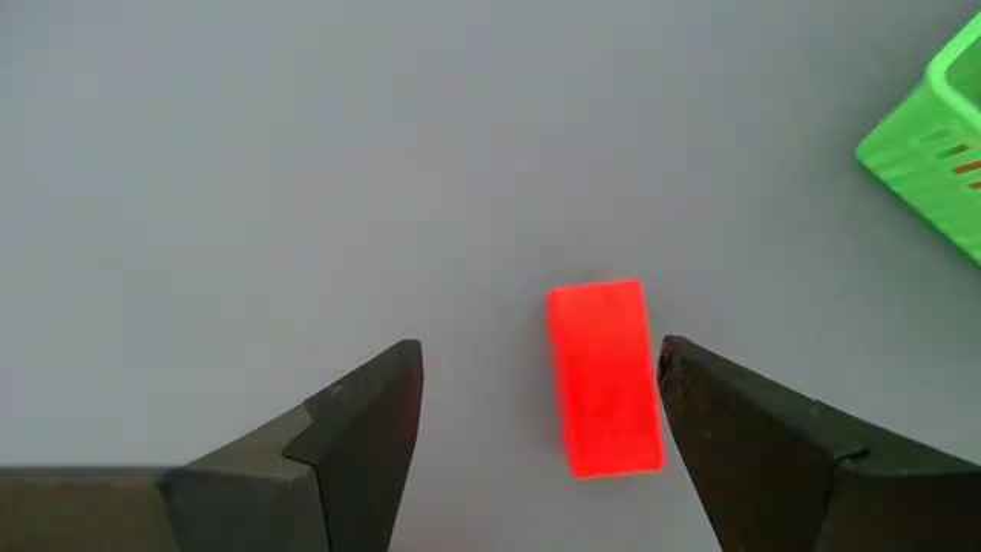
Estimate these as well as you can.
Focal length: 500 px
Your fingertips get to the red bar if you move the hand 25 millimetres right, 28 millimetres down and 42 millimetres forward.
